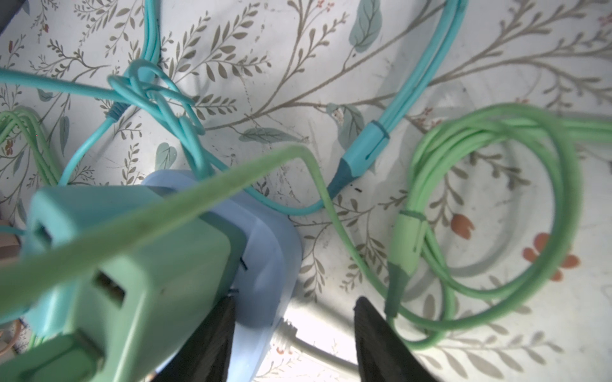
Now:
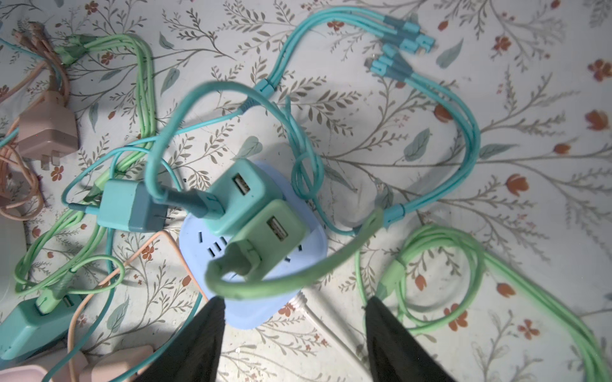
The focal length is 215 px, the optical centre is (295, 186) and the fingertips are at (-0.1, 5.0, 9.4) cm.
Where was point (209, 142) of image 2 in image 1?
[124, 178]
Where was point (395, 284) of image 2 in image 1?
[417, 249]
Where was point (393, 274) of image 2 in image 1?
[407, 236]
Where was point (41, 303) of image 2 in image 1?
out of view
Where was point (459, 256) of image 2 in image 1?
[513, 152]
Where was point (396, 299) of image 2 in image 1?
[429, 272]
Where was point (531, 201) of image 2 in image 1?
out of view
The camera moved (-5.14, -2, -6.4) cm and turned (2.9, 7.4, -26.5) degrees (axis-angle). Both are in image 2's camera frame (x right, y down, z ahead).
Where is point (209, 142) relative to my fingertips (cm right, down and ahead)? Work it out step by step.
In image 1: (124, 178)
Lens distortion: small
Without the rotation = (124, 178) rotated by (-2.9, -7.4, 26.5) degrees = (99, 98)
Shift in x = 99 - 209 = -110 px
Pixels from centre = 99 - 295 = -196 px
Depth = (focal length * move right - pixels from centre * move ahead) / shift = (215 * (-5.14) - (-196) * (-6.4)) / (-110) = (-1105.1 - 1254.4) / (-110) = -2359.5 / (-110) = 21.4 cm
Right of the camera ≈ -8.6 cm
Down from the camera ≈ -4.1 cm
From the fingertips = (right, down, depth) - fingertips = (-8.6, -4.1, 21.4) - (-0.1, 5.0, 9.4) = (-8.5, -9.1, 12.0) cm
Would closing now pinch that exact spot? no
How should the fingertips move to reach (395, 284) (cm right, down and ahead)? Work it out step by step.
In image 1: (417, 249)
Lens distortion: small
Without the rotation = (417, 249) rotated by (-2.9, -7.4, 26.5) degrees = (345, 298)
Shift in x = 345 - 395 = -50 px
Pixels from centre = 345 - 295 = 50 px
Depth = (focal length * move right - pixels from centre * move ahead) / shift = (215 * (-5.14) - 50 * (-6.4)) / (-50) = (-1105.1 - (-320)) / (-50) = -785.1 / (-50) = 15.7 cm
Right of the camera ≈ 7.4 cm
Down from the camera ≈ 6.8 cm
From the fingertips = (right, down, depth) - fingertips = (7.4, 6.8, 15.7) - (-0.1, 5.0, 9.4) = (7.5, 1.8, 6.3) cm
Would closing now pinch that exact spot? no
